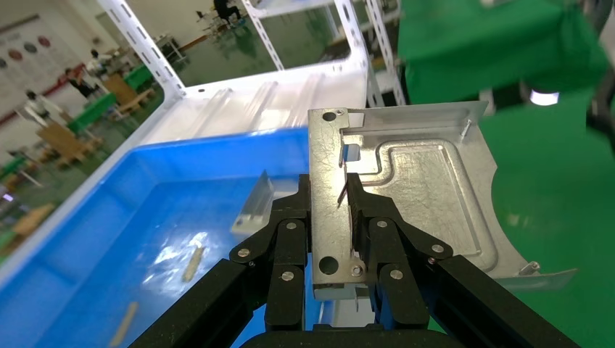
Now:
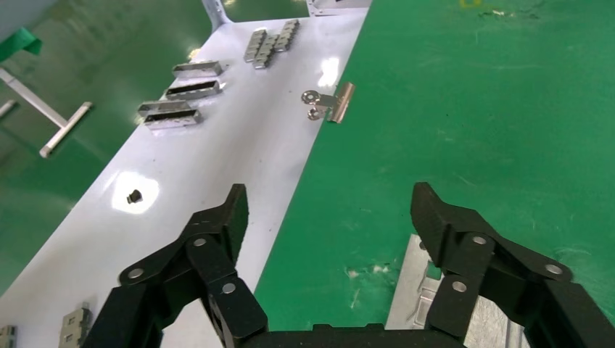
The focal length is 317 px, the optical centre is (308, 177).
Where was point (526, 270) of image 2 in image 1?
on the gripper
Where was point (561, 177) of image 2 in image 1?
out of view
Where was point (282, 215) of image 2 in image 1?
out of view
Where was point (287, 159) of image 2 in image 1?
out of view
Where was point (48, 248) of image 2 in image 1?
out of view
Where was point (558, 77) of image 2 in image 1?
[597, 286]
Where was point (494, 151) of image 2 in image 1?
out of view
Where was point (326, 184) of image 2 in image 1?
out of view
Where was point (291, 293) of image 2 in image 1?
out of view
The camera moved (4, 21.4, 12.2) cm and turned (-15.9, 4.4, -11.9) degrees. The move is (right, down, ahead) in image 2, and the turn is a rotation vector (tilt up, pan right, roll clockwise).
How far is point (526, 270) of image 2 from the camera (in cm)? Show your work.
In image 1: it moves with the camera, so can't triangulate
Depth ≈ 9.8 cm
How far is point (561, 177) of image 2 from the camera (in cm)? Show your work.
In image 1: out of view, so can't triangulate
Depth ≈ 29.3 cm
